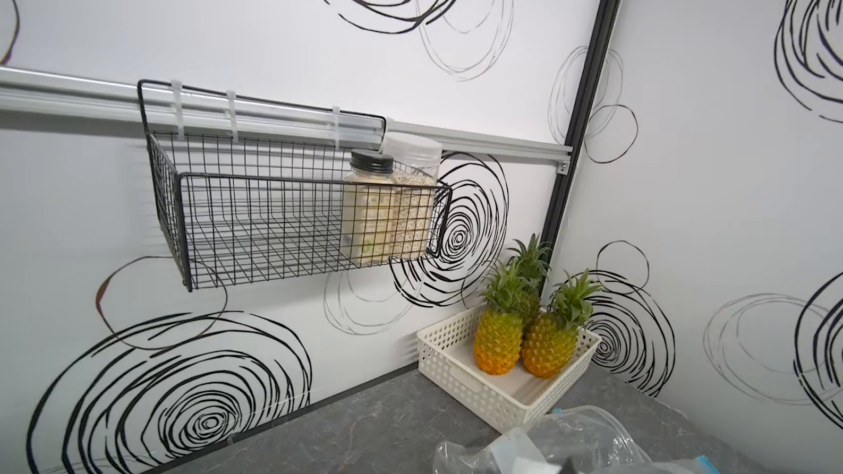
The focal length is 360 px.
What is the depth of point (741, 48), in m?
0.62
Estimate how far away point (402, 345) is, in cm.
73.8
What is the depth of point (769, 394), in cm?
65.7
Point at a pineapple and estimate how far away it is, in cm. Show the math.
Position in the image: (549, 344)
Edge pixels: (534, 374), (585, 270)
Apparent span = √((585 − 534)² + (374 − 270)²) = 116 px
Real span ≈ 22.3 cm
Distance = focal length × real span / apparent span = 360 × 22.3 / 116 = 69.2 cm
